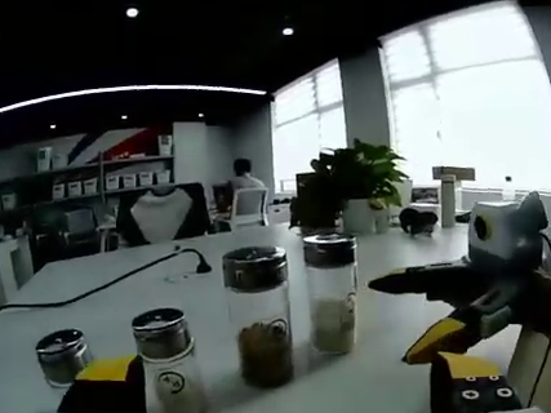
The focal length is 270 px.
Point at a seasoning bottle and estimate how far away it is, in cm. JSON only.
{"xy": [253, 270], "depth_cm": 20.4}
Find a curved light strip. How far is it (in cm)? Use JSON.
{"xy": [133, 87], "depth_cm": 274.4}
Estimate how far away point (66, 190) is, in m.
3.549
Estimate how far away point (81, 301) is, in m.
0.415
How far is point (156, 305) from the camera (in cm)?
41.7
